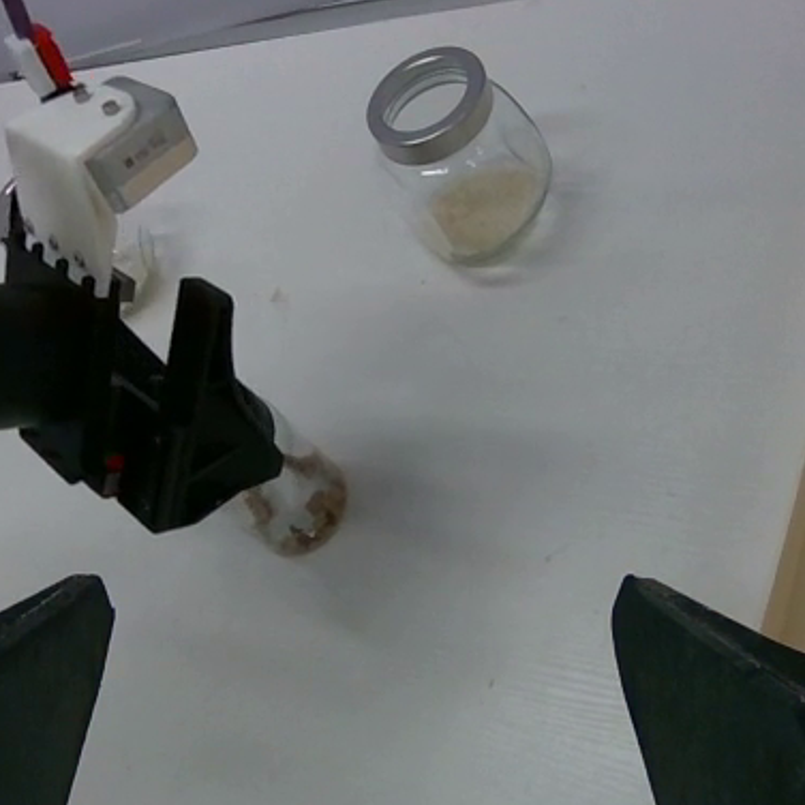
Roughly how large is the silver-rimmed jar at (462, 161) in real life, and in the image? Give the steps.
Physical size ~ 11.9 cm
Edge pixels: (398, 64), (516, 241)
Size in the image = sqrt((516 - 398)**2 + (241 - 64)**2) = 213 px
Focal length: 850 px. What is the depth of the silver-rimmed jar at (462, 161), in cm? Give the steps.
Distance = focal length * physical size / size in the image = 850 * 11.9 / 213 = 47.5 cm
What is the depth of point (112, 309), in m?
0.312
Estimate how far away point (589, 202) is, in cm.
50.4
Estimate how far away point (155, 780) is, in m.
0.470
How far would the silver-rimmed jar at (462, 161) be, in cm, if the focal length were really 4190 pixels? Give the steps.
Distance = focal length * physical size / size in the image = 4190 * 11.9 / 213 = 234.1 cm
